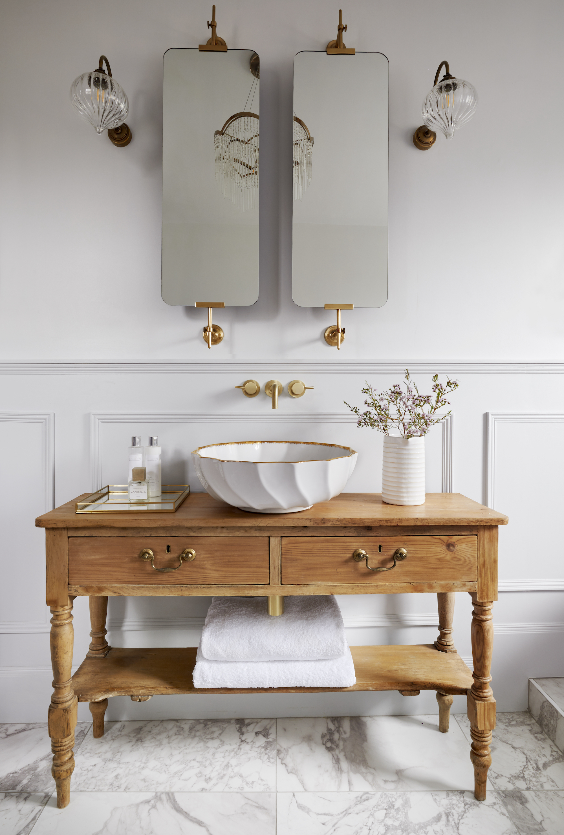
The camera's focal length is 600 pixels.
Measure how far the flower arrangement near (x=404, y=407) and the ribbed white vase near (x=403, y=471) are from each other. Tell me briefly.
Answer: roughly 0.21m
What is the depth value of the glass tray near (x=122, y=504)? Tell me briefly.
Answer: The depth is 1.53m.
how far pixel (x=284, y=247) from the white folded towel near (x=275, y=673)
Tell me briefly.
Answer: Somewhere around 1.20m.
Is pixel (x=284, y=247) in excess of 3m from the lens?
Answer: No.
